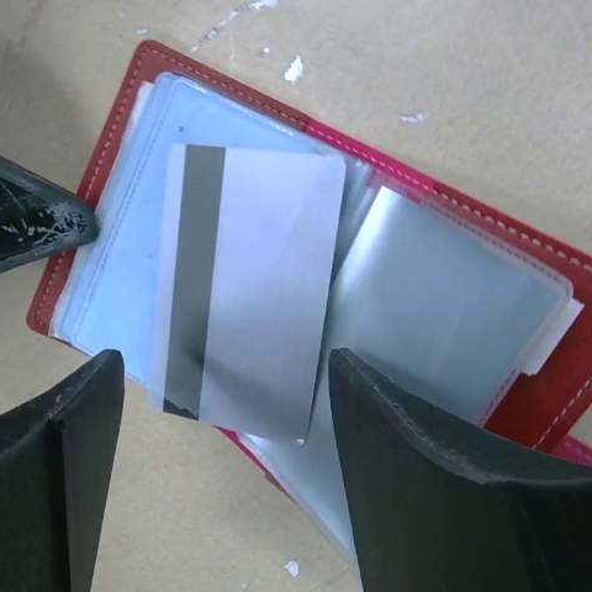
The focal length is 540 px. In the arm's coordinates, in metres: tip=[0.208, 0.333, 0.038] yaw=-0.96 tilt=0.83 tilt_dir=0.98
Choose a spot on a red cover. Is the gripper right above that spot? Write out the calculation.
Red cover: at (549, 397)
Going straight down, the gripper lands at: (243, 348)
Error right in the image: about 0.084 m
Error up in the image: about -0.010 m
Image right, in the arm's axes = (cos(yaw), sin(yaw)) = (cos(-0.96), sin(-0.96)) = (0.574, -0.819)
Image up, in the arm's axes = (-sin(yaw), cos(yaw)) = (0.819, 0.574)
Move = error right * image right + error up * image up = 0.084 * (0.574, -0.819) + (-0.010) * (0.819, 0.574) = (0.040, -0.075) m
Target = tip + move = (0.208, 0.333) + (0.040, -0.075) = (0.248, 0.258) m
Distance to move = sqrt(0.040^2 + (-0.075)^2) = 0.085 m
Lined up (within 0.02 m)? 0.085 >= 0.02, so no
